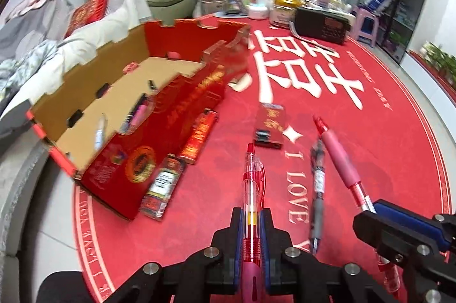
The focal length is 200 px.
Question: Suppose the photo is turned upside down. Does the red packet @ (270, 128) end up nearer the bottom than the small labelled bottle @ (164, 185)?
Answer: Yes

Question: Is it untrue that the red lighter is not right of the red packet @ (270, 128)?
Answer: No

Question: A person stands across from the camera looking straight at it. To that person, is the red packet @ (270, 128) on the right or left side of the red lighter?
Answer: Left

